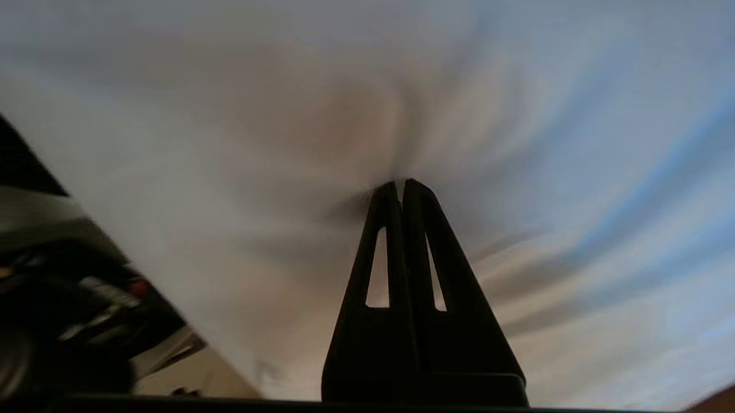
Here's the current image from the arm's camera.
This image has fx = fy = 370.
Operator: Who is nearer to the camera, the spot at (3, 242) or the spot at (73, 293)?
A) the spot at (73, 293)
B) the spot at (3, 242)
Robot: B
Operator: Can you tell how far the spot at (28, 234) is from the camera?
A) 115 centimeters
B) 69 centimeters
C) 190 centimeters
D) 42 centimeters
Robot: D
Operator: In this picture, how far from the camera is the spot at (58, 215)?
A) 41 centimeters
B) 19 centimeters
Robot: A
